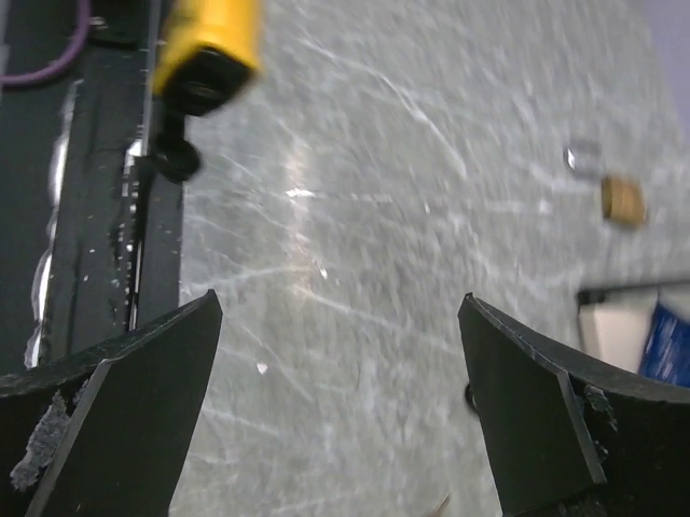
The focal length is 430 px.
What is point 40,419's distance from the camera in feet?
0.217

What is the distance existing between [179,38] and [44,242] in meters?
0.284

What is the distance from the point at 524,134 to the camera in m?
0.547

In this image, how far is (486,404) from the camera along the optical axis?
12.1 centimetres

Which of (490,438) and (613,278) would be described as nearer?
(490,438)

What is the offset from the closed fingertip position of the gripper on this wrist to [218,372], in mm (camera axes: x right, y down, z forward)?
(-111, 82, 218)

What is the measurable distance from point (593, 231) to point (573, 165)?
3.62 inches

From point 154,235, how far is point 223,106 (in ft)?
0.826

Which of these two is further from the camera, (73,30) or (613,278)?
(613,278)

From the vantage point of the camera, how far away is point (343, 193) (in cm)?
45.0

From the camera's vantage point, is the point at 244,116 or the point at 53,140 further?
the point at 244,116

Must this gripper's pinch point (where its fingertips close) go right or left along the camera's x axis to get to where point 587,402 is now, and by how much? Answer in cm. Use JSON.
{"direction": "right", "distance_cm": 4.5}

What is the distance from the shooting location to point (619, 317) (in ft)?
1.542

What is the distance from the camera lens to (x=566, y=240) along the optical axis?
1.691 ft

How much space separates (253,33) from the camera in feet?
0.549

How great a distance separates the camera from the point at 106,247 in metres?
0.369

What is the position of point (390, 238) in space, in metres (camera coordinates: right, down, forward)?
(0.040, -0.019, 0.450)

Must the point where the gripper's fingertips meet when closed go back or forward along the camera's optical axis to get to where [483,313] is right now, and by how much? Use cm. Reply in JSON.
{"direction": "back", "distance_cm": 2.3}

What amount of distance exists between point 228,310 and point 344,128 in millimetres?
236

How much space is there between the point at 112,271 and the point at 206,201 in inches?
4.07

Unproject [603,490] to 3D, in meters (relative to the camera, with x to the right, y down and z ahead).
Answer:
(0.041, 0.038, 0.068)

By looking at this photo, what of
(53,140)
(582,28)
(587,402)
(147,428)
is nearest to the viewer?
(587,402)

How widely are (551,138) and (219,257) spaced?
44.9 centimetres

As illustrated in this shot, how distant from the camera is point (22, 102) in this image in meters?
0.381

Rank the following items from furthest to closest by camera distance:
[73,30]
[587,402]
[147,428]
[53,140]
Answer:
1. [73,30]
2. [53,140]
3. [147,428]
4. [587,402]

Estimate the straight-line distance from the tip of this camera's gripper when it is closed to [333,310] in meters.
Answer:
0.264

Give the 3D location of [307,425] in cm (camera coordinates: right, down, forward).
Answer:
(-4.0, 15.0, 37.4)
